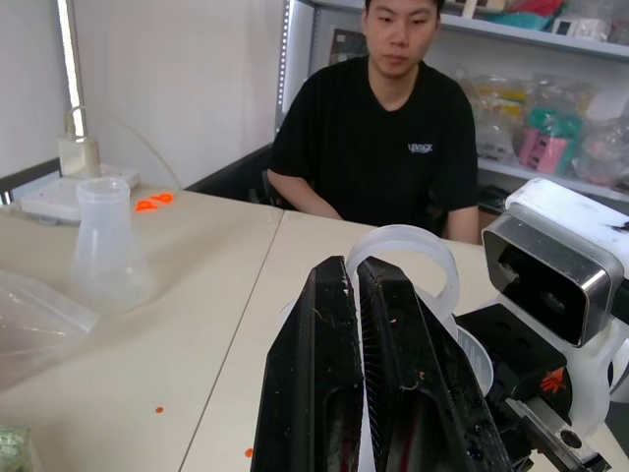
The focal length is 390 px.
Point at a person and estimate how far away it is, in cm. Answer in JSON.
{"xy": [394, 148], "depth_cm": 94.4}
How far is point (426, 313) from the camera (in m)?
0.074
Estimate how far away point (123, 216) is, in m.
0.390
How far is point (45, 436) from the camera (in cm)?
27.7
